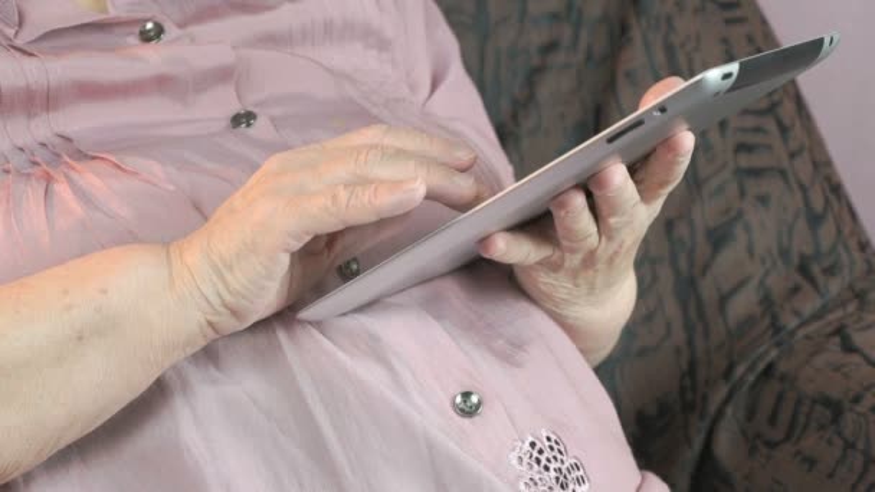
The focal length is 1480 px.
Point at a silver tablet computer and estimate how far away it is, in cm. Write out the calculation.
Pixel: (574, 171)
Opposite edges: (302, 318), (833, 33)
Span in the image = √((833 − 302)² + (318 − 33)²) = 603 px
True span ≈ 28.5 cm
Distance = focal length × true span ÷ span in the image = 1480 × 28.5 ÷ 603 = 70.0 cm
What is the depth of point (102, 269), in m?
0.714
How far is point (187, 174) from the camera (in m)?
0.812
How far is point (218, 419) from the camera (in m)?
0.744
